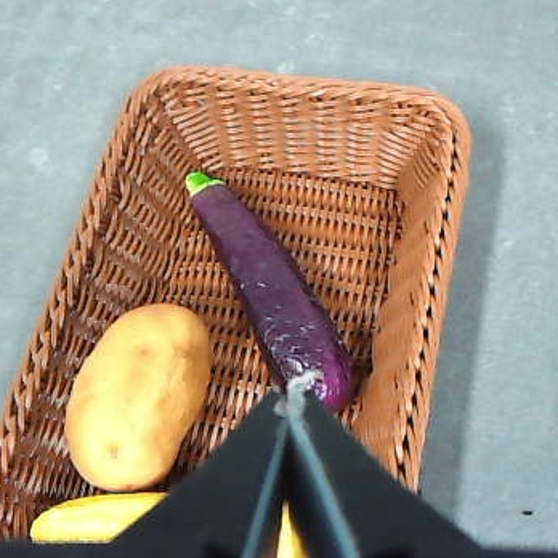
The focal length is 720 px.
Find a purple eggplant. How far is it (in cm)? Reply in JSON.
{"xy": [297, 337], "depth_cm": 35.2}
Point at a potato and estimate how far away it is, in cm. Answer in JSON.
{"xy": [141, 385], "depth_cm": 33.1}
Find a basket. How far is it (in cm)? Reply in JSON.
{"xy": [351, 169], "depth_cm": 42.7}
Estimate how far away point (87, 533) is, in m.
0.314
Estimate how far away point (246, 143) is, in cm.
43.3
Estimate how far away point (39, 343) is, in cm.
35.5
